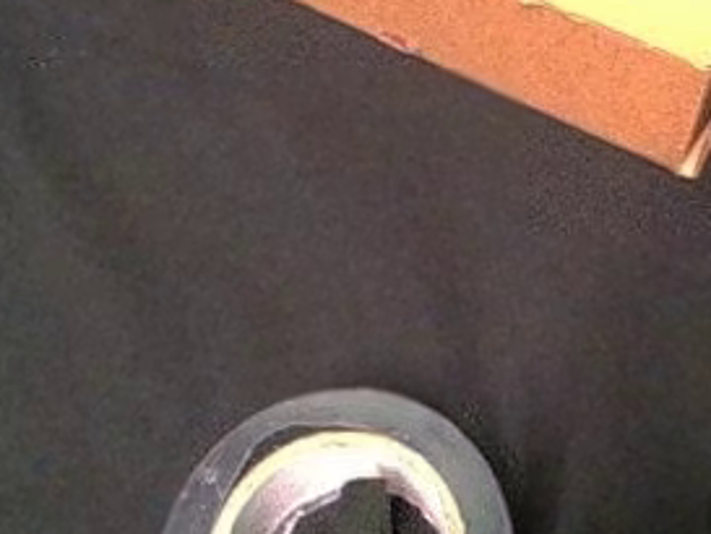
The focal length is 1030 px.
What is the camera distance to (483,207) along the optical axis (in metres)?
0.231

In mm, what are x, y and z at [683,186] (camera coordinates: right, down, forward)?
(75, -18, 227)

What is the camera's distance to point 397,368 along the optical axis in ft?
0.705

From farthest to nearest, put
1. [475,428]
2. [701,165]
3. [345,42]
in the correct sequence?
1. [345,42]
2. [701,165]
3. [475,428]

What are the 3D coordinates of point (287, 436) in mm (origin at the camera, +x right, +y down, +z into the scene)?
(-12, 31, 198)

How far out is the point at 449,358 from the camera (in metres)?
0.214

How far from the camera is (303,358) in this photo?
0.718 ft

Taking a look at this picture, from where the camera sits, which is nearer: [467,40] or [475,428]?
[475,428]

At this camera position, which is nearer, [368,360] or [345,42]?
[368,360]

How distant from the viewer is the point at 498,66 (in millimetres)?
236

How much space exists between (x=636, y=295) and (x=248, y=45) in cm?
11.6

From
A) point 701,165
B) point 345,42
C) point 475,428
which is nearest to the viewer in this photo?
point 475,428

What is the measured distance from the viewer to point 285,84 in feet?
0.833

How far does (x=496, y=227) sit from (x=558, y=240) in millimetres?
14

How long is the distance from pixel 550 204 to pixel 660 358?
4.4 cm

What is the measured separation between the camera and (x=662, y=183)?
0.228 meters

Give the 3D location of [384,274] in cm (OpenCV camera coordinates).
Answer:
(0.7, 0.2, 22.5)

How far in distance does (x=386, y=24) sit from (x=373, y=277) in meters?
0.066

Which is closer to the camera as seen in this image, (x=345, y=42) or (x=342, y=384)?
(x=342, y=384)

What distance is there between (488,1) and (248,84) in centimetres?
6.7

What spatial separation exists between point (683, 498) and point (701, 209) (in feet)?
0.219

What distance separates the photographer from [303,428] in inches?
7.82

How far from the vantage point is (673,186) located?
8.95 inches
